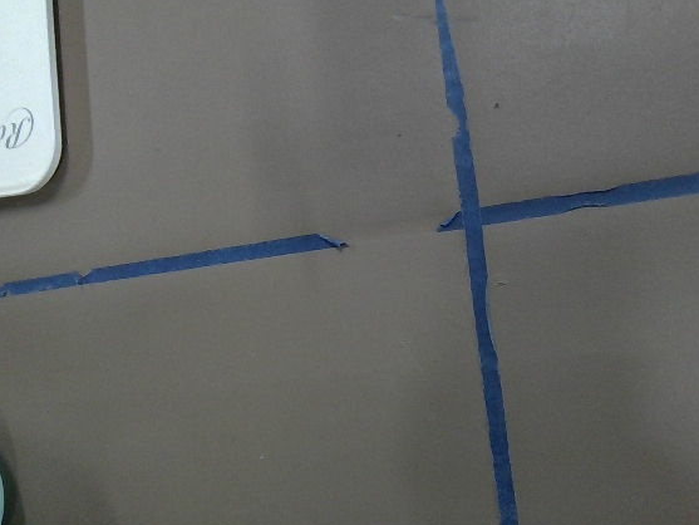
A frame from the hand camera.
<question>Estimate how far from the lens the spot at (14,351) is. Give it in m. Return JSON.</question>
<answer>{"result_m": 0.42}</answer>
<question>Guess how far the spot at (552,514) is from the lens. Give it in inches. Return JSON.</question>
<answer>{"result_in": 12}</answer>
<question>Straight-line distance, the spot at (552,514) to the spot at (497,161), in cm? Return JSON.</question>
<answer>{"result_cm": 19}</answer>
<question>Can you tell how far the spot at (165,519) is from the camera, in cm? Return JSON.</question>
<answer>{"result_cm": 38}</answer>
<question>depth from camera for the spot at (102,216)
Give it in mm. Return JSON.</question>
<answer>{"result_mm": 397}</answer>
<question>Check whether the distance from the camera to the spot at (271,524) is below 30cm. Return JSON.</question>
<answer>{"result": false}</answer>
